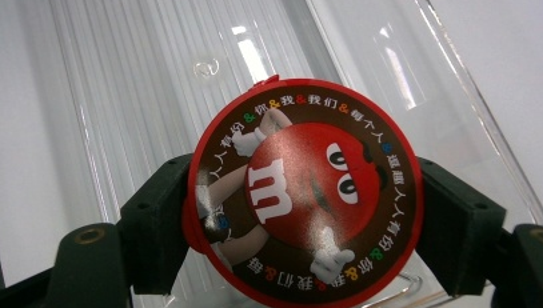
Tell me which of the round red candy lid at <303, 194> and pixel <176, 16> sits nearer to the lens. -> The round red candy lid at <303, 194>
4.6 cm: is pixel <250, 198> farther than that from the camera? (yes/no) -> Yes
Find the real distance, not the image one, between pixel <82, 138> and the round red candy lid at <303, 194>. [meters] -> 0.143 m
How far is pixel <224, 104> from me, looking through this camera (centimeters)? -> 16.5 cm
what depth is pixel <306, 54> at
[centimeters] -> 17.5 cm
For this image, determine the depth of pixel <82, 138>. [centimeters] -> 15.8 cm
